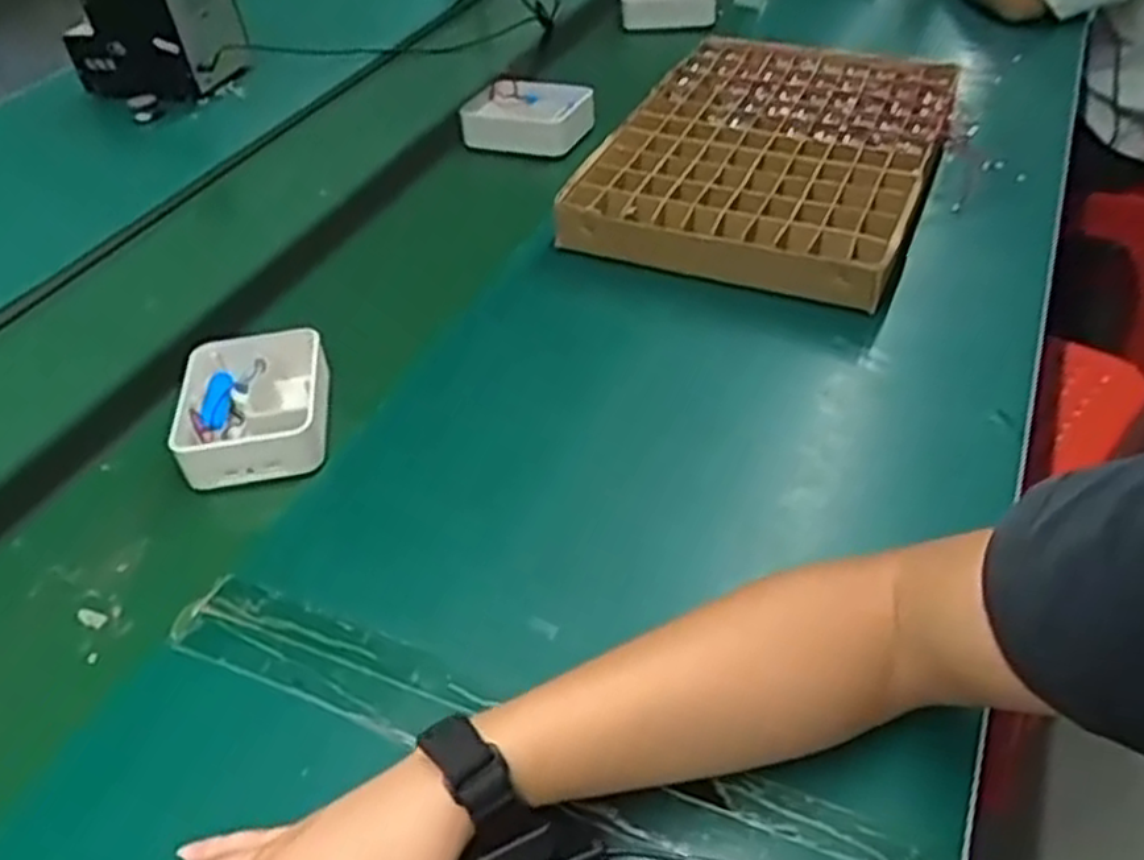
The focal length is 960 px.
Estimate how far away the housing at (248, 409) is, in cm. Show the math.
Edge pixels: (251, 334), (250, 484)
Actual size ≈ 11.1 cm
Size in pixels = √((251 − 250)² + (484 − 334)²) = 150 px
Depth = focal length × actual size ÷ size in pixels = 960 × 11.1 ÷ 150 = 71.0 cm
